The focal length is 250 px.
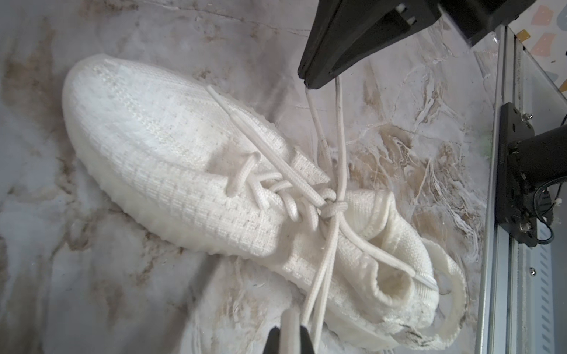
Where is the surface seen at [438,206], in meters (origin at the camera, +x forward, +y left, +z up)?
(0.253, -0.162, -0.030)

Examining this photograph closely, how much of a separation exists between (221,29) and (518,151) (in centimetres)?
38.9

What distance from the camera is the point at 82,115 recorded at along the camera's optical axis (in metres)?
0.116

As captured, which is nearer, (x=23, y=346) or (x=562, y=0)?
(x=23, y=346)

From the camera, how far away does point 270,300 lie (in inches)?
6.00

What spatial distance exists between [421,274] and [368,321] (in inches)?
1.37

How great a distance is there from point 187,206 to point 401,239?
4.12 inches

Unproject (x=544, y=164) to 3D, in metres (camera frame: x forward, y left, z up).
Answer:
(0.301, -0.321, 0.014)

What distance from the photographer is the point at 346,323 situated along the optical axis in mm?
130

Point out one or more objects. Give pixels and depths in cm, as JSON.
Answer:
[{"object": "knot", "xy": [336, 208], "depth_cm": 11.5}]

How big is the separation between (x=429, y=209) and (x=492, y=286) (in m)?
0.110

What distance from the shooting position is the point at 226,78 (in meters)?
0.191

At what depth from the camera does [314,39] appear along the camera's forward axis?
5.60 inches

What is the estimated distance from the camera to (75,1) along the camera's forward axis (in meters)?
0.163

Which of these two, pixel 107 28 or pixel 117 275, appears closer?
pixel 117 275

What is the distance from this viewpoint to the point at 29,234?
117mm

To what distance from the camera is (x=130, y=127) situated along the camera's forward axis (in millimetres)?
121

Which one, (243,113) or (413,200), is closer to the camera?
(243,113)
